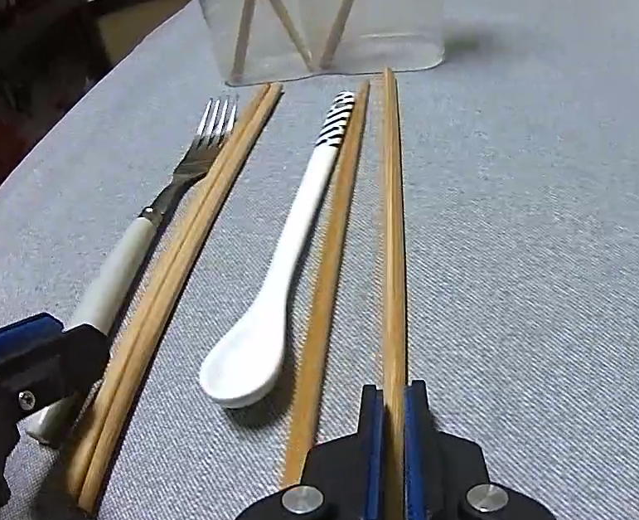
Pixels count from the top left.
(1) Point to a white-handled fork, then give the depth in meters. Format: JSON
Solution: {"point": [118, 265], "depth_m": 0.187}
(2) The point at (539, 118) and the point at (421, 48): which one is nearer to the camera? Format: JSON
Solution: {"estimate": "point at (539, 118)"}
